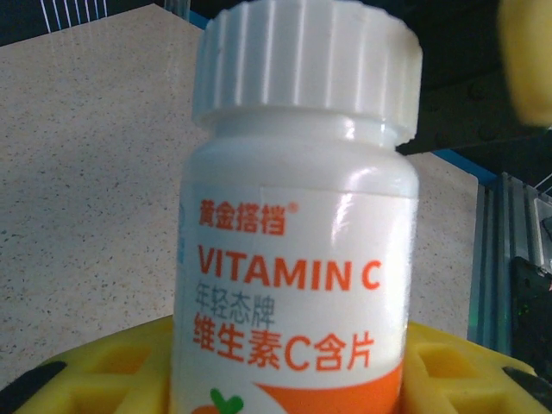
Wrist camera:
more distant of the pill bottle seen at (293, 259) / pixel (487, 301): Pixel (487, 301).
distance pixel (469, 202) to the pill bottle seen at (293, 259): 22.8 inches.
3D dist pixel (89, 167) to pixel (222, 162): 15.2 inches.
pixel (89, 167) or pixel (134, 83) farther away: Pixel (134, 83).
